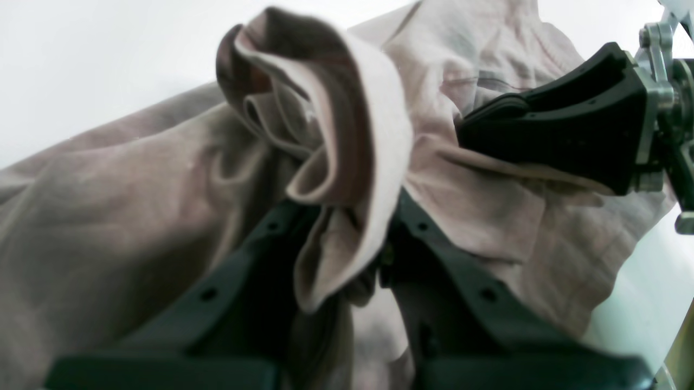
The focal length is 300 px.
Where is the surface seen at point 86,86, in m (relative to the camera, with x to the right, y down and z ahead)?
(-0.130, -0.055, 0.141)

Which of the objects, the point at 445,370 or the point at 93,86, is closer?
the point at 445,370

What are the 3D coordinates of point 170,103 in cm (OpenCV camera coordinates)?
(-9.2, -4.8, 14.8)

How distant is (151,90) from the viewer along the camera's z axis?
0.15 metres

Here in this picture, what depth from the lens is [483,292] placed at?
2.50 inches

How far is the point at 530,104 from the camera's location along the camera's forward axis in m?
0.17

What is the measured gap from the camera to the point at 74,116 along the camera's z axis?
136 millimetres

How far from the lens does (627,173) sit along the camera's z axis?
15.3 centimetres

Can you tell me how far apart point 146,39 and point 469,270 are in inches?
7.59

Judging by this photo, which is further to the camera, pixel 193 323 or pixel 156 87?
pixel 156 87

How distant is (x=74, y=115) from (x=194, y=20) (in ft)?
0.26

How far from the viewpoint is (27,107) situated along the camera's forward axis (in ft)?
0.43

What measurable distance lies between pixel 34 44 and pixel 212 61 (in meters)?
0.08

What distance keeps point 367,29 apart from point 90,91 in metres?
0.16

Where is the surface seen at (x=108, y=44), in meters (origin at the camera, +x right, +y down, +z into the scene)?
(-0.127, -0.080, 0.150)

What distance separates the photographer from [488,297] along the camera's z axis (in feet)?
0.21

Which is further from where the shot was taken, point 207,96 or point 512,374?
point 207,96

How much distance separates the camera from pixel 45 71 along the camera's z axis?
0.14 meters

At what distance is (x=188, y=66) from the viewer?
15.9 cm

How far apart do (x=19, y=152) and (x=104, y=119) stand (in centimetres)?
3.5

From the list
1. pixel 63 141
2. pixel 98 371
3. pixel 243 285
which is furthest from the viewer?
pixel 63 141

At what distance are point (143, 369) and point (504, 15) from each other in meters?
0.32

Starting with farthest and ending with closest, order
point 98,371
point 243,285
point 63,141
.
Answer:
point 63,141 → point 243,285 → point 98,371
